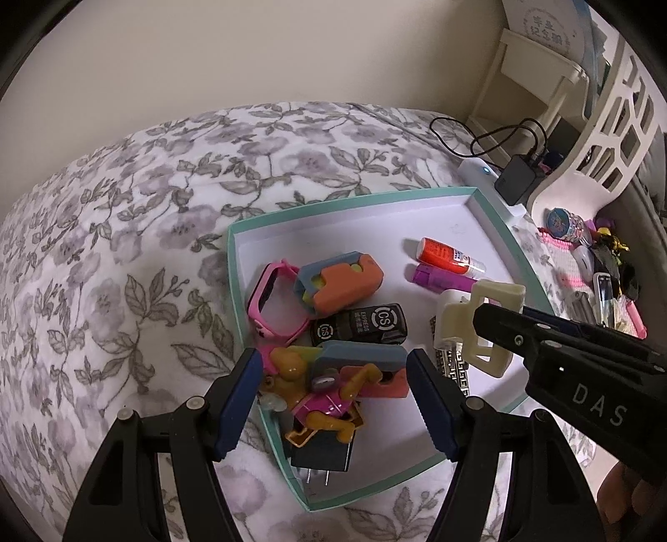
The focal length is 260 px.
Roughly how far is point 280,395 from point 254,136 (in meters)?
0.349

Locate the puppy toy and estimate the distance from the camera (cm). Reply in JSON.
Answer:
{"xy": [321, 400], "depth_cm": 13.2}

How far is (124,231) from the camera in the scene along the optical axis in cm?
22.7

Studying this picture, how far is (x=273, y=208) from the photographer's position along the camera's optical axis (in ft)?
0.844

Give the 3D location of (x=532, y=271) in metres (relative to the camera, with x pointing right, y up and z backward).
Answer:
(0.225, 0.017, -0.224)

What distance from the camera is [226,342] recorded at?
0.630 ft

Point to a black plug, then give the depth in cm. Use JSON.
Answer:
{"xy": [321, 457], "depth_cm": 13.7}

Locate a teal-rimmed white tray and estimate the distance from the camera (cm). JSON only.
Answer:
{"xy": [346, 198], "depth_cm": 23.1}

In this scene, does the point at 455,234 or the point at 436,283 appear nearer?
the point at 436,283

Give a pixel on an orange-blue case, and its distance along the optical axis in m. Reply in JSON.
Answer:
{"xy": [340, 282], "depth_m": 0.186}

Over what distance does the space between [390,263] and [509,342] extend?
0.148 meters

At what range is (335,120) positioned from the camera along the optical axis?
0.355 metres

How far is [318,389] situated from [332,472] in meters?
0.084

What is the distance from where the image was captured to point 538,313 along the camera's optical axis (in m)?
0.121

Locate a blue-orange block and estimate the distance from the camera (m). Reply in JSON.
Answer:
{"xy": [367, 355], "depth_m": 0.162}

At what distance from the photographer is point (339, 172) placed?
0.290 meters

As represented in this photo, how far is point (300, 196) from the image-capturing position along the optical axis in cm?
26.7

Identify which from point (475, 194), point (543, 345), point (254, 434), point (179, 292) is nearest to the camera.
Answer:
point (543, 345)

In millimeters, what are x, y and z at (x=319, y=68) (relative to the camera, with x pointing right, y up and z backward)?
(-23, 408, -350)

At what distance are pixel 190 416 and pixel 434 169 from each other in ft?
1.251

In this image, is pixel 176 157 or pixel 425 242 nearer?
pixel 425 242

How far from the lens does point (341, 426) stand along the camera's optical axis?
0.403ft
